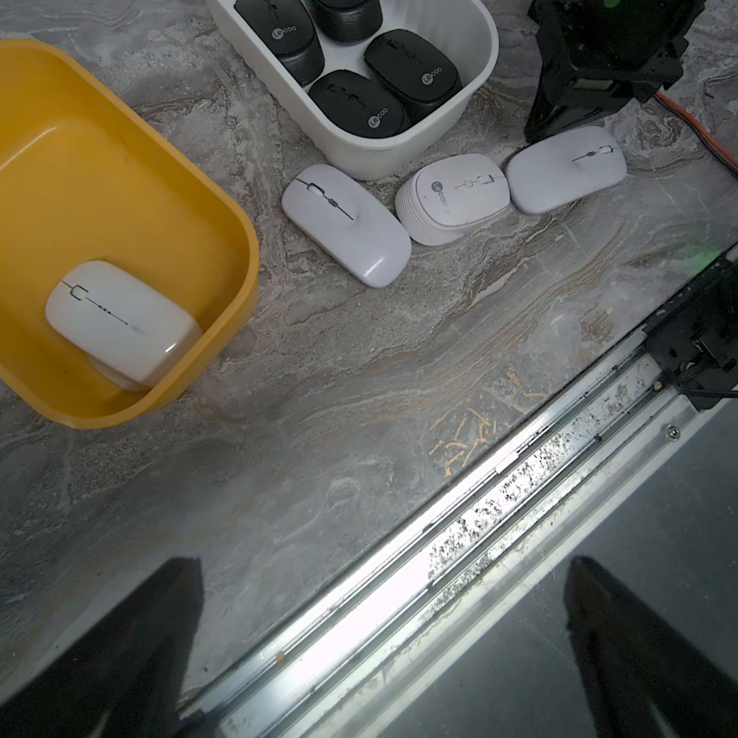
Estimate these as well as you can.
Tell me: right or left, which direction moves the gripper toward the end white mouse located at <566, 166>?
=> right
The ribbed white mouse located at <454, 198> right or left of gripper?
=> right
Would the single white mouse located at <120, 319> have to shift to the right or to the left to be centred horizontally in the shot?
=> right
Which horizontal direction in the frame leads the end white mouse located at <566, 166> to the long white mouse located at <344, 224>?
=> left
